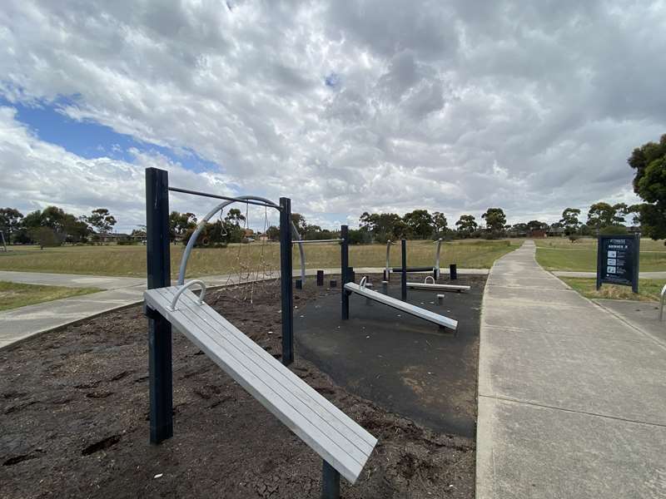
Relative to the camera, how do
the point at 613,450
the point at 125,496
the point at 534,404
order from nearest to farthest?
the point at 125,496 → the point at 613,450 → the point at 534,404

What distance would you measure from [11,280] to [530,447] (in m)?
15.9

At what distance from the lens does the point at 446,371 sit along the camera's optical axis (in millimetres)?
3562

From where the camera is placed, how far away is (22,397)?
9.96ft

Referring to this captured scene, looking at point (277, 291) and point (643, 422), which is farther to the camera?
point (277, 291)

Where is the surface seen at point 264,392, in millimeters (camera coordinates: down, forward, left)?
(783, 1757, 375)

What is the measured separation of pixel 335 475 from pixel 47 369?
385 centimetres

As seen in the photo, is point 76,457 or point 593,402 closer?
point 76,457

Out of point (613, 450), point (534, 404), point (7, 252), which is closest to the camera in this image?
point (613, 450)

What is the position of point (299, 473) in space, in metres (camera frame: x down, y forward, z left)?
(1.37, 1.97, 0.21)

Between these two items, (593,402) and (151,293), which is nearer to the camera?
(151,293)

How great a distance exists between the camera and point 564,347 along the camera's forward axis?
13.6 feet

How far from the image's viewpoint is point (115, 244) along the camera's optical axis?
254 feet

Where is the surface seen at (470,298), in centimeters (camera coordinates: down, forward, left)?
(119, 787, -337)

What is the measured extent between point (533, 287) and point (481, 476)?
28.1 feet

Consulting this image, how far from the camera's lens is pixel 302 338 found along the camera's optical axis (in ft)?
16.0

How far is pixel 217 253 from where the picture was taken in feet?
85.9

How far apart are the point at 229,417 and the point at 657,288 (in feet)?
35.2

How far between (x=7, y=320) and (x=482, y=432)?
7581 mm

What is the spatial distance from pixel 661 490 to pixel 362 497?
165cm

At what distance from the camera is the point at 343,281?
5.67 meters

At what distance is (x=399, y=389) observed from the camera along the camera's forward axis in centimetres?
312

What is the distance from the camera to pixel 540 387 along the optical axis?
10.1 feet
